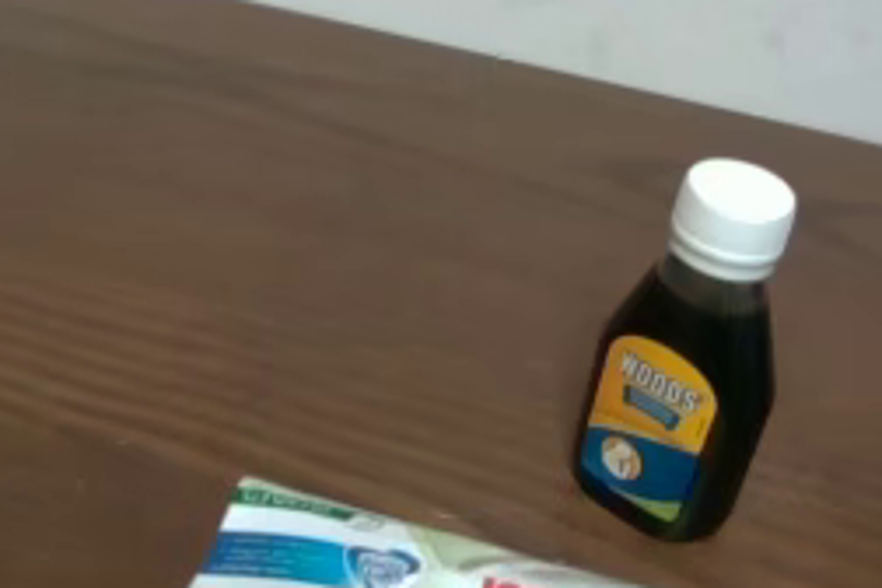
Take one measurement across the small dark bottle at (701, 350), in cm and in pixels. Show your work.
Actual size ≈ 4.5 cm
Edges: (614, 321), (770, 373)
Size in pixels = √((770 - 614)² + (373 - 321)²) = 164 px
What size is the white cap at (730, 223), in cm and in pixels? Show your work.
Actual size ≈ 3.1 cm
Edges: (713, 276), (749, 166)
Size in pixels = √((749 - 713)² + (276 - 166)²) = 116 px
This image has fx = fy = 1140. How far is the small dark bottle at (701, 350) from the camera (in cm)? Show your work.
Distance = focal length · actual size / size in pixels = 1140 · 4.5 / 164 = 31.3 cm
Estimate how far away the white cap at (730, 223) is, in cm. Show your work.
Distance = focal length · actual size / size in pixels = 1140 · 3.1 / 116 = 30.5 cm
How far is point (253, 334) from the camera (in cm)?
39.4
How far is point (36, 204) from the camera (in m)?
0.441
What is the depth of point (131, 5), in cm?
61.9
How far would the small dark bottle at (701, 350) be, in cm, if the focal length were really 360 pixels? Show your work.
Distance = focal length · actual size / size in pixels = 360 · 4.5 / 164 = 9.9 cm
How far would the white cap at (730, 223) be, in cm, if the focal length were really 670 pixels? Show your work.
Distance = focal length · actual size / size in pixels = 670 · 3.1 / 116 = 17.9 cm
